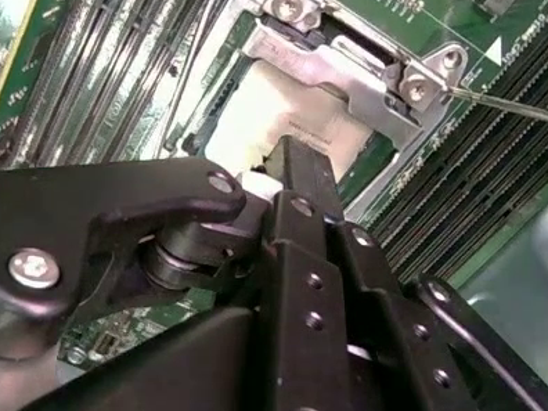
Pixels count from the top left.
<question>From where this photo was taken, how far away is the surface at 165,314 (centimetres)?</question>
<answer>The camera is 22.1 cm from the surface at 165,314.</answer>
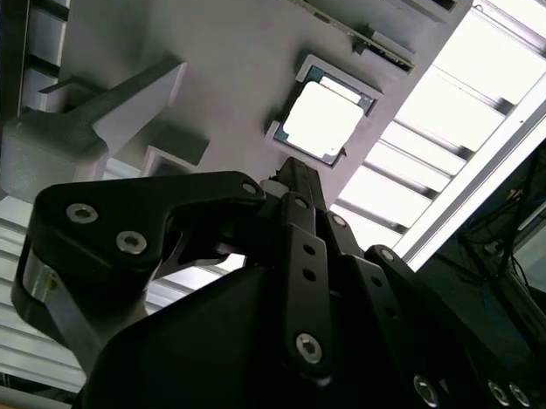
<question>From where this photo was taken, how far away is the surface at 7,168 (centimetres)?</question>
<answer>The camera is 11.4 cm from the surface at 7,168.</answer>
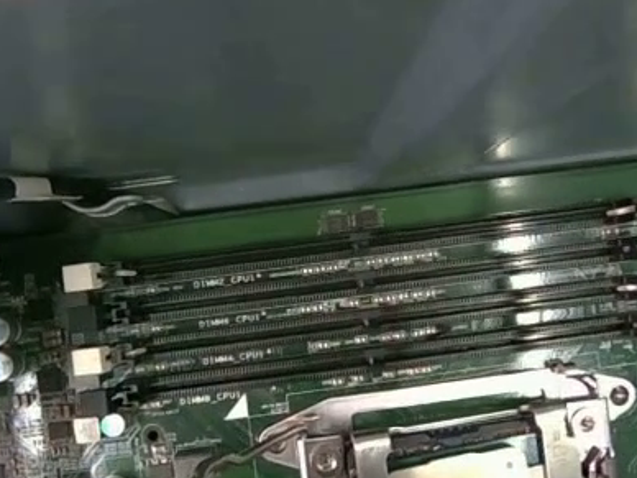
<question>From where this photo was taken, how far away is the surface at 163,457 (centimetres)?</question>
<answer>The camera is 16.8 cm from the surface at 163,457.</answer>
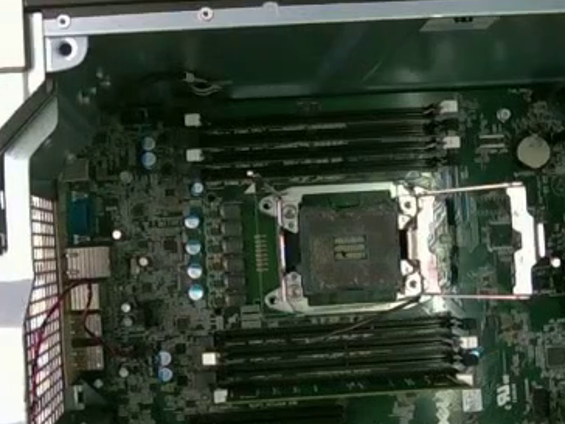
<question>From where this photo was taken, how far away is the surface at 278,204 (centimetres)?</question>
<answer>The camera is 36.2 cm from the surface at 278,204.</answer>
